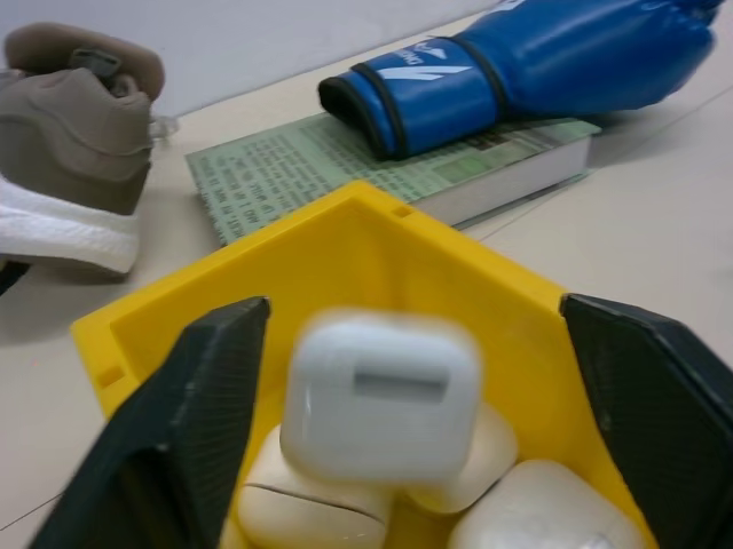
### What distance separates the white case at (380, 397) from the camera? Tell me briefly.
0.114 m, roughly.

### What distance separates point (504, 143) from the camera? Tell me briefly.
0.297 m, roughly.

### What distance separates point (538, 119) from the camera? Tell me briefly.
0.312 m, roughly.

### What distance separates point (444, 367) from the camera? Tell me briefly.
0.116 m, roughly.

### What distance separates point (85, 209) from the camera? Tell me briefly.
0.254 m, roughly.

